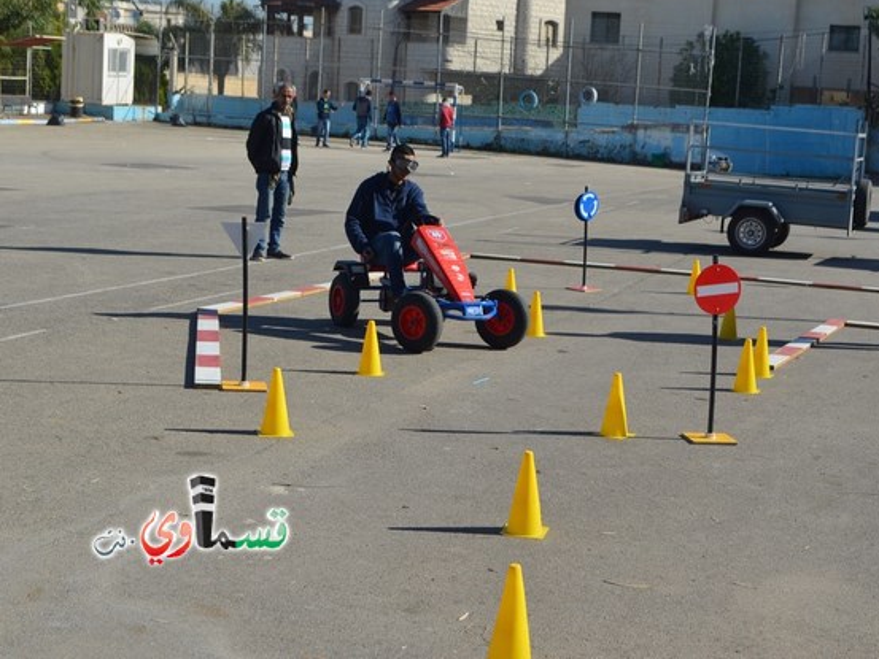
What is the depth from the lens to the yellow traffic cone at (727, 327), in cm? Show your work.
Edge pixels: (733, 309), (732, 341)
Real span across the line of sight ≈ 29.1 cm
Apparent span = sqrt((733 - 732)^2 + (341 - 309)^2) = 32 px
Focal length ≈ 1540 px
Depth = focal length * real span / apparent span = 1540 * 29.1 / 32 = 1400.4 cm
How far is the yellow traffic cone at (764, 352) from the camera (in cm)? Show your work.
Edge pixels: (760, 327), (766, 378)
Real span across the line of sight ≈ 40.1 cm
Apparent span = sqrt((766 - 760)^2 + (378 - 327)^2) = 51 px
Depth = focal length * real span / apparent span = 1540 * 40.1 / 51 = 1210.9 cm
